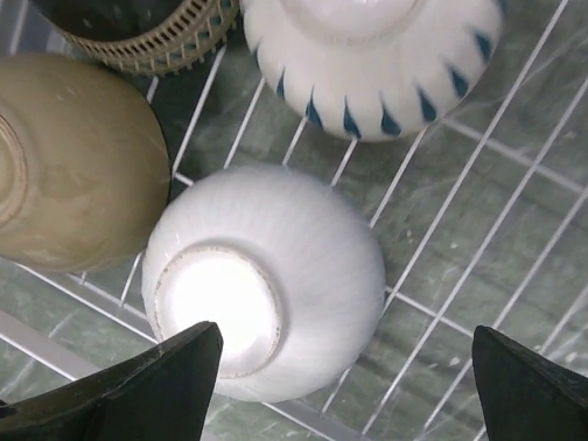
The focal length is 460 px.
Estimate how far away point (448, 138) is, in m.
0.253
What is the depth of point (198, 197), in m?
0.187
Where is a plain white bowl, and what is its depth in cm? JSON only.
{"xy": [260, 252], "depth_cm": 17.5}
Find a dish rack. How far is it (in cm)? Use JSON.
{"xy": [553, 214], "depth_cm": 25.2}
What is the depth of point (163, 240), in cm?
19.0
